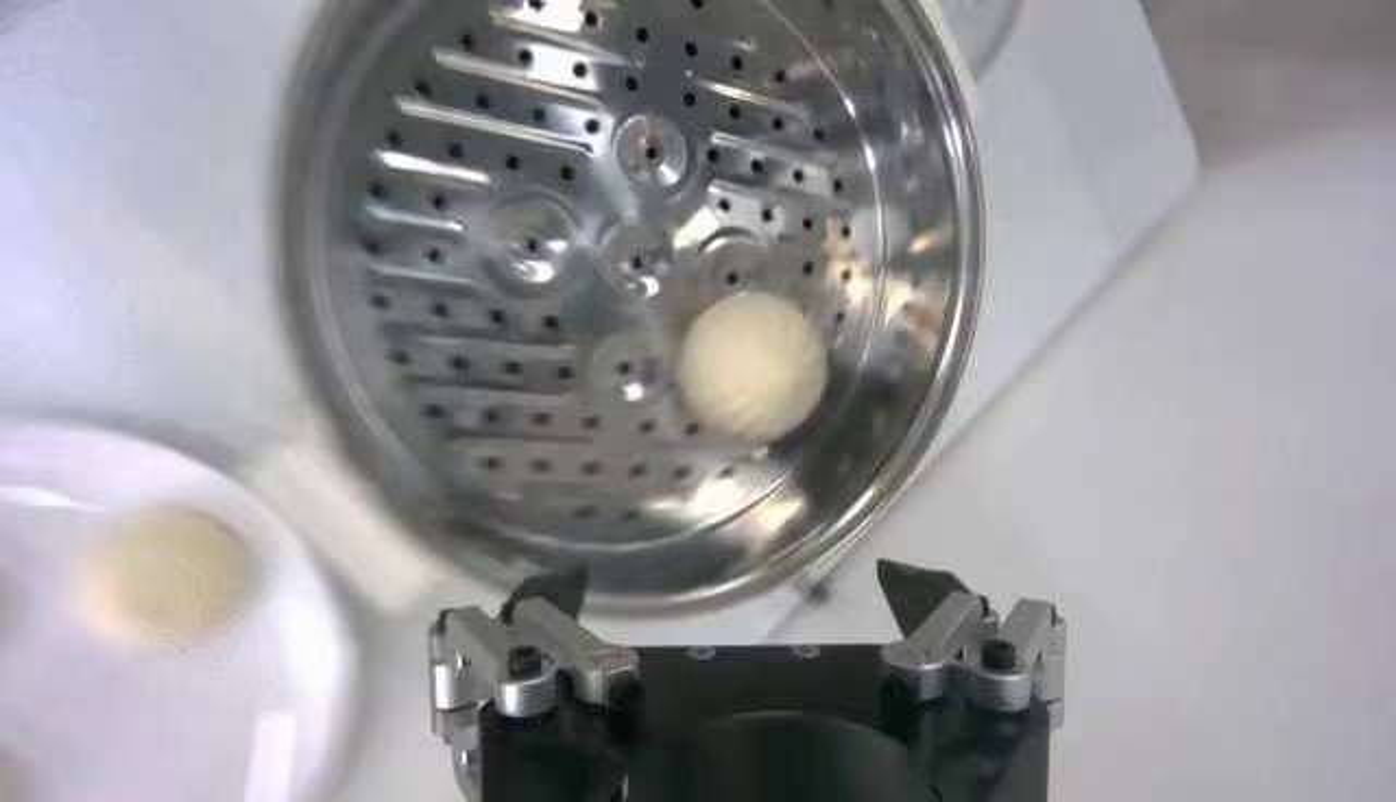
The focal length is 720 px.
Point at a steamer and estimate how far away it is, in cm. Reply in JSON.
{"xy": [395, 284], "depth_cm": 30.8}
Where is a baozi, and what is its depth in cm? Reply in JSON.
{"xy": [753, 362], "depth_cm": 32.5}
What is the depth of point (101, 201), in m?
0.385
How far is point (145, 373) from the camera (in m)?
0.403
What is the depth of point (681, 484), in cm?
37.5
